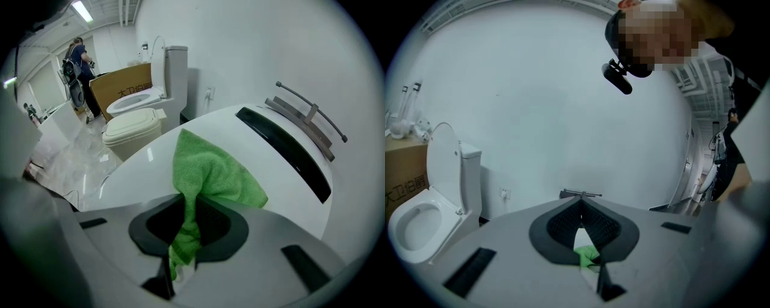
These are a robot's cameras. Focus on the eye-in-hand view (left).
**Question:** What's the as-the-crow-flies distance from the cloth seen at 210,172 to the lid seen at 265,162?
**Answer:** ~11.1 centimeters

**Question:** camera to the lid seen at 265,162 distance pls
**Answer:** ~13.5 centimeters

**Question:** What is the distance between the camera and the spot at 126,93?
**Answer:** ~68.0 centimeters

